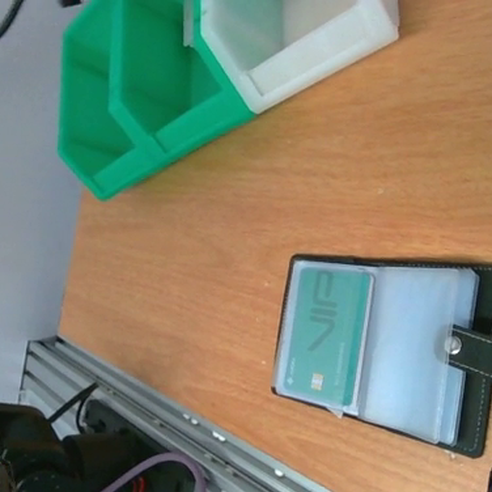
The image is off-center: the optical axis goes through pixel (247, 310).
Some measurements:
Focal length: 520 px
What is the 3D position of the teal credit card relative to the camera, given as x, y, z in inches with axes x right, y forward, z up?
[2.0, 13.5, -1.0]
